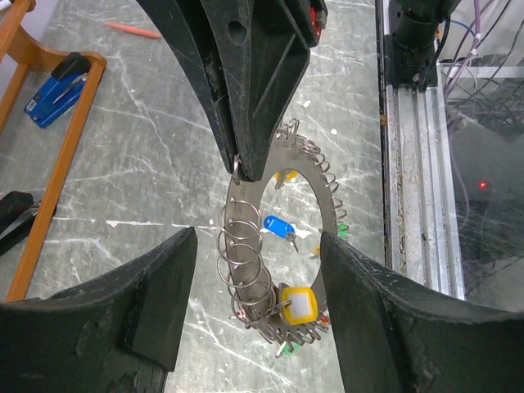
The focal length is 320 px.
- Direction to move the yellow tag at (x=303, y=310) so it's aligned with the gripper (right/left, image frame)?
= left
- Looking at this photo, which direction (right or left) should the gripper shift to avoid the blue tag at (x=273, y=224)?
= left
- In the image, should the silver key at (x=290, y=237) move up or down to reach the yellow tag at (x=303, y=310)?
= down
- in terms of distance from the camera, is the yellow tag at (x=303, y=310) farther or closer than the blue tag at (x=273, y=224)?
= closer
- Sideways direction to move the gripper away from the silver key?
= left
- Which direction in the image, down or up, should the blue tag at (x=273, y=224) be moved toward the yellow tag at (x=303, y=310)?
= down
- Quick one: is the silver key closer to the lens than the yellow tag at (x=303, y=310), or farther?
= farther
